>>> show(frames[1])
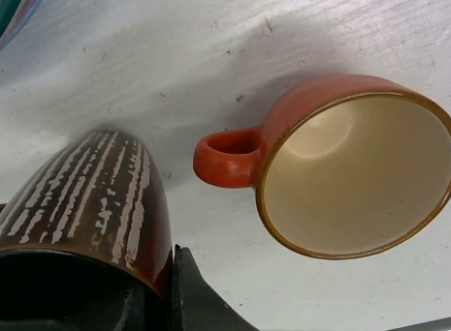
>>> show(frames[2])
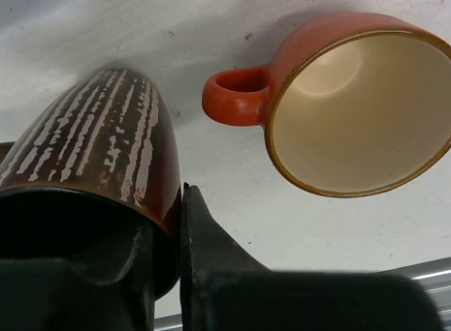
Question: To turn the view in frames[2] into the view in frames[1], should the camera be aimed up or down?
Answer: up

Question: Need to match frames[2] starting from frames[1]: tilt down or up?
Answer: down

